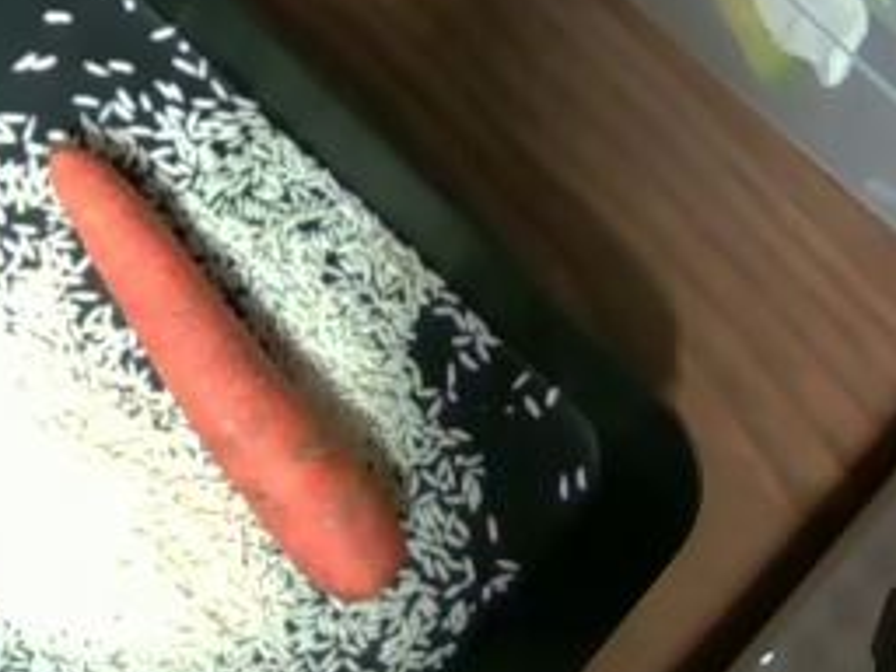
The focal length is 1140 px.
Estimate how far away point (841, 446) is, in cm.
34.2
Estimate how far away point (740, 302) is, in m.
0.335
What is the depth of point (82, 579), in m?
0.294
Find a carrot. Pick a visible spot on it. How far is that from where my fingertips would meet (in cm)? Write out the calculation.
Where the fingertips would meet: at (333, 643), depth ≈ 9.5 cm
Carrot: at (288, 463), depth ≈ 27.7 cm
Forward = object depth - fingertip depth = 27.7 - 9.5 = 18.2 cm
Right of the fingertips ≈ -1.3 cm
Down from the fingertips ≈ 2.0 cm
Total distance = sqrt(forward^2 + right^2 + down^2) = sqrt(18.2^2 + (-1.3)^2 + 2.0^2) = 18.4 cm
